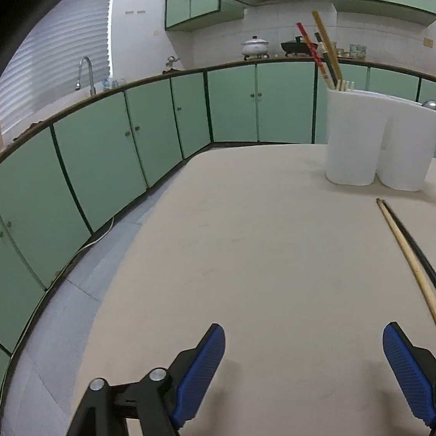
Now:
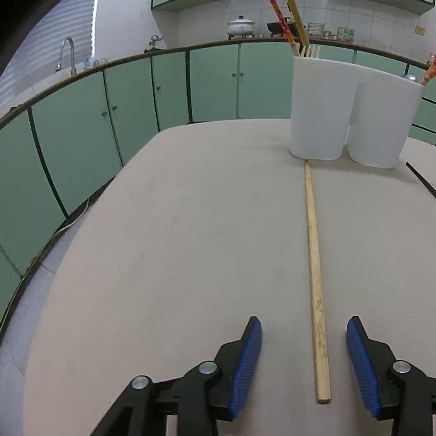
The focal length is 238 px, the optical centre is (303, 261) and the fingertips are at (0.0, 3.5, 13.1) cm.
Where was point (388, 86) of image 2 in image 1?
[414, 115]
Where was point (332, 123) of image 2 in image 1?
[365, 151]
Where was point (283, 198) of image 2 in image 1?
[327, 221]
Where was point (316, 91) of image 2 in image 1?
[350, 123]
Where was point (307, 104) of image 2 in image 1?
[343, 135]
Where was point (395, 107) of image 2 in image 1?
[420, 135]
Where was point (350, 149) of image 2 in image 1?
[381, 174]
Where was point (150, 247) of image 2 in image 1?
[213, 266]
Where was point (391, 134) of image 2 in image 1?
[418, 159]
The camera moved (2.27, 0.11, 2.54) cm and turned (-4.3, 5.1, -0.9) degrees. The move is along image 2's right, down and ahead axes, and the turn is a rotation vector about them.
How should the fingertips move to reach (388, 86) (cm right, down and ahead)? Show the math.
Match in image 1: (414, 115)
Lens distortion: too large to triangulate
Depth by eye: about 18.5 cm
Right of the camera: about 8.8 cm
Down from the camera: about -18.1 cm
Offset = (right, down, depth) - fingertips = (8.8, -18.1, 18.5) - (0.0, 3.5, 13.1) = (8.8, -21.6, 5.4) cm
Is that point where the fingertips would close? no
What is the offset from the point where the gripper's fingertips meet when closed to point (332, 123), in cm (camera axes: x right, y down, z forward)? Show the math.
Match in image 1: (365, 151)
Lens distortion: too large to triangulate
Depth by eye: about 22.7 cm
Right of the camera: about 3.1 cm
Down from the camera: about -15.1 cm
Offset = (right, down, depth) - fingertips = (3.1, -15.1, 22.7) - (0.0, 3.5, 13.1) = (3.1, -18.6, 9.6) cm
Is that point where the fingertips would close? no
